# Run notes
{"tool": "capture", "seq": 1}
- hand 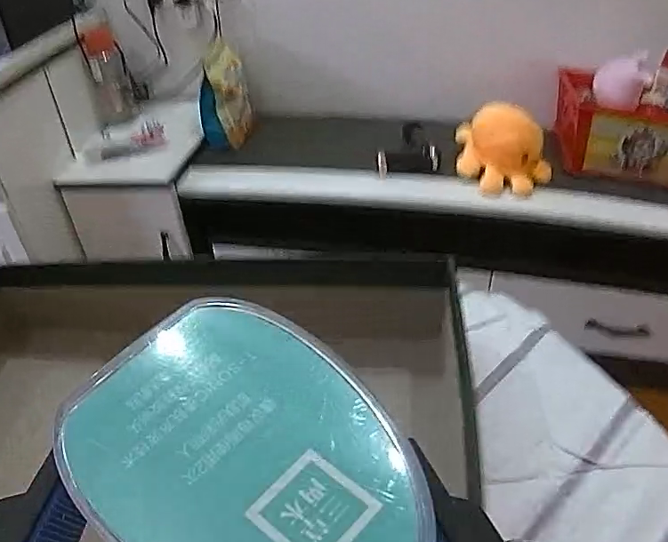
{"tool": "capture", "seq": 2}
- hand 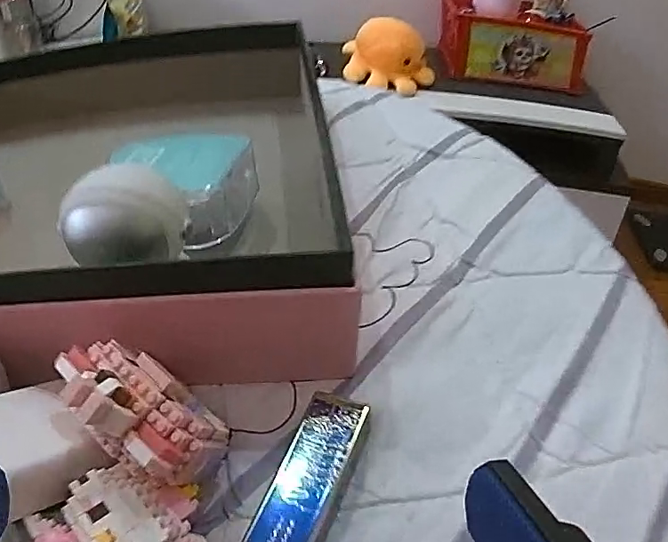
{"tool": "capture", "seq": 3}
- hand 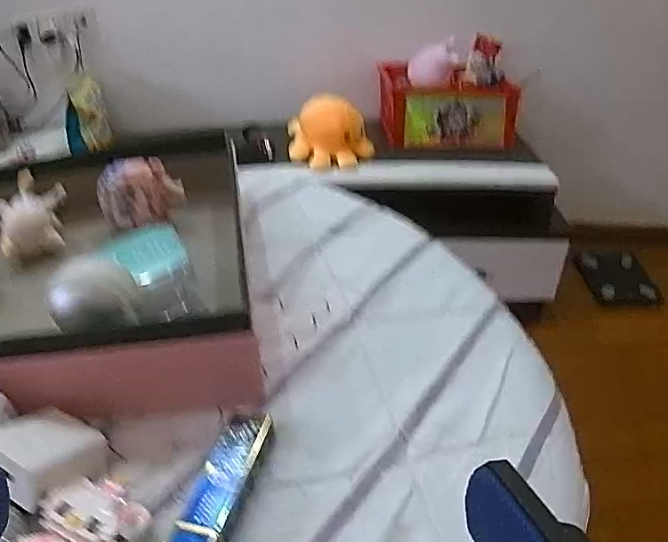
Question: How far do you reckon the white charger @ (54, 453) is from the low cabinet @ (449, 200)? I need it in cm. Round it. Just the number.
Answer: 112

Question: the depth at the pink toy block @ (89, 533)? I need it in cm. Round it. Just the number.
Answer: 18

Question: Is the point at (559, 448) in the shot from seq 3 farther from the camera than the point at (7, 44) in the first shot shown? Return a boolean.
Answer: False

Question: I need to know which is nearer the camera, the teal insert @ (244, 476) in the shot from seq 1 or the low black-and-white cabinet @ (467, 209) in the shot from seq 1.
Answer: teal insert

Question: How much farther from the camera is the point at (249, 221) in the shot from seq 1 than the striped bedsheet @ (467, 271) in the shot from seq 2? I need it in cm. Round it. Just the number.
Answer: 86

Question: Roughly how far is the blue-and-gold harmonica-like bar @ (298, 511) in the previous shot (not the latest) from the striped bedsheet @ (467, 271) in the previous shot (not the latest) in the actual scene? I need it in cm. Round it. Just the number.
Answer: 14

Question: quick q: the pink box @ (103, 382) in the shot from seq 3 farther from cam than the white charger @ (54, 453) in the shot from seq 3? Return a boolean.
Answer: True

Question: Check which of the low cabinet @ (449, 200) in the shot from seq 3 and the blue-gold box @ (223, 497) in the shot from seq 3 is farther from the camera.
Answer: low cabinet

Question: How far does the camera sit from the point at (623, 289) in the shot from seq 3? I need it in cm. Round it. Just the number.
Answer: 151

